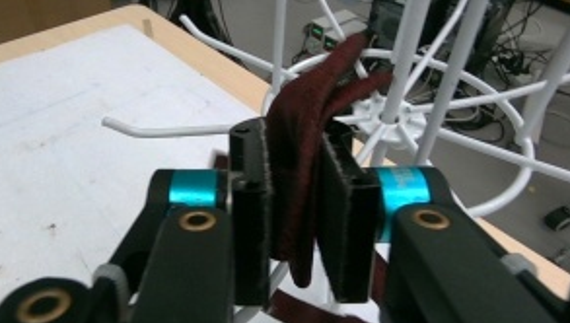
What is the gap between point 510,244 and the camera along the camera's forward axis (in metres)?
0.414

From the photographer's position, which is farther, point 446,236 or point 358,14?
point 358,14

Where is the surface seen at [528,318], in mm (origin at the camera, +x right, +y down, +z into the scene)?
(28, 18, 52)

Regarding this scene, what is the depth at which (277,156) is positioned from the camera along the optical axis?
10.7 cm

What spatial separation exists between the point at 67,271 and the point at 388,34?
148.3 cm

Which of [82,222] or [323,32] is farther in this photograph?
[323,32]

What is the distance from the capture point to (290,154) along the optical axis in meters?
0.103

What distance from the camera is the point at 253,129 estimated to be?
0.110m

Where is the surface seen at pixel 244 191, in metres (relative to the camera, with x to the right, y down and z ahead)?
(-0.008, 0.006, 0.079)

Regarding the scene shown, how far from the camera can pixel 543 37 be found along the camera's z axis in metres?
2.176

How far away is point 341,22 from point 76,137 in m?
1.578

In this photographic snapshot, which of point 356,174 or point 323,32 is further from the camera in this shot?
point 323,32

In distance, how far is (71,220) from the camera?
14.20 inches

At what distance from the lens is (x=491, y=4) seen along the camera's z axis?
158.3cm

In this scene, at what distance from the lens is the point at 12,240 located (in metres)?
0.340

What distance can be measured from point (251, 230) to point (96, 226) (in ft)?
1.063

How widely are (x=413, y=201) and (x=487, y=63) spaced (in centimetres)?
199.2

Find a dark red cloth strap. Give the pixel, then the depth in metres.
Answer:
[308,146], 0.094 metres

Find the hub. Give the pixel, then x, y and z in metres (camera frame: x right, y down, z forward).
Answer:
(390,111), at (0.038, -0.019, 0.161)
